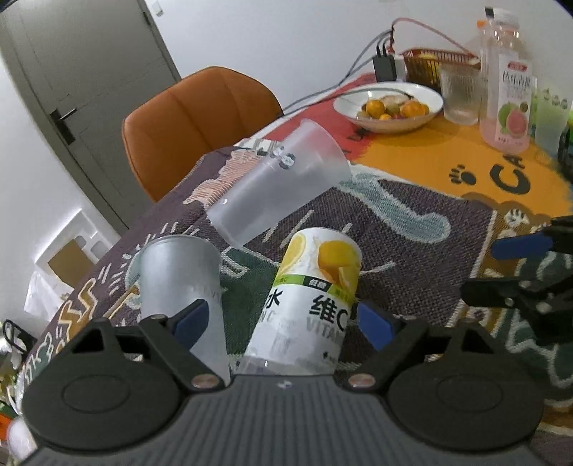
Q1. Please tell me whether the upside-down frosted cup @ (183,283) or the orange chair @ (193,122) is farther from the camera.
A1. orange chair

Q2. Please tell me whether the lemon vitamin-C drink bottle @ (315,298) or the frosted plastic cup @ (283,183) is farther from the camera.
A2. frosted plastic cup

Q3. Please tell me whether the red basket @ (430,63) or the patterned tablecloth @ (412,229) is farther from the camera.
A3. red basket

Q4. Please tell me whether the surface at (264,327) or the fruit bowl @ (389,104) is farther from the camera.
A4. fruit bowl @ (389,104)

